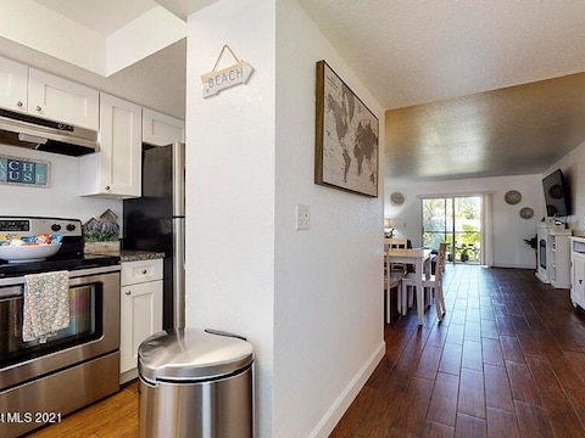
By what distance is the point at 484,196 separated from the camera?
7.43 m

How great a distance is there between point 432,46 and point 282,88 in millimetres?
975

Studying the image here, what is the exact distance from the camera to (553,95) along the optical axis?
270 centimetres

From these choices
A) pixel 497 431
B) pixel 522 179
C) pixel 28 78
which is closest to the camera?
pixel 497 431

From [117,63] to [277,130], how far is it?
1.48 meters

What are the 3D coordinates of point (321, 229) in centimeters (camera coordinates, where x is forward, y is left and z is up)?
(156, -16, -5)

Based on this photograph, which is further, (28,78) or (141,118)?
(141,118)

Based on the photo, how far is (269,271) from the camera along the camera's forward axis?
1219mm

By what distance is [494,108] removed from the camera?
309 centimetres

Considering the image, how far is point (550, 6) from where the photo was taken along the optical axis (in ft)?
4.14

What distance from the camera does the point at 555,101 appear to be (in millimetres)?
2842

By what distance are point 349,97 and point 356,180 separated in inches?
19.4

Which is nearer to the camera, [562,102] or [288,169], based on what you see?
[288,169]

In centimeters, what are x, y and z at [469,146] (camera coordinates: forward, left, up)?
(455, -284, 116)

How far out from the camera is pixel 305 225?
1.40 metres

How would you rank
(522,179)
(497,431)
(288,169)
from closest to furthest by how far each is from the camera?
1. (288,169)
2. (497,431)
3. (522,179)

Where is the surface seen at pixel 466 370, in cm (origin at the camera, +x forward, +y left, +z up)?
(218, -133, -115)

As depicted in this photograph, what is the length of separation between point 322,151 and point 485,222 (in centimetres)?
771

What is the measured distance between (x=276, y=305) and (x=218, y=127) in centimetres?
82

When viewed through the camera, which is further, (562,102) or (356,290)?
(562,102)

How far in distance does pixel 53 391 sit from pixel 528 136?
18.4 feet

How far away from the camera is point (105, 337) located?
6.73 feet

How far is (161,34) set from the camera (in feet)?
5.87
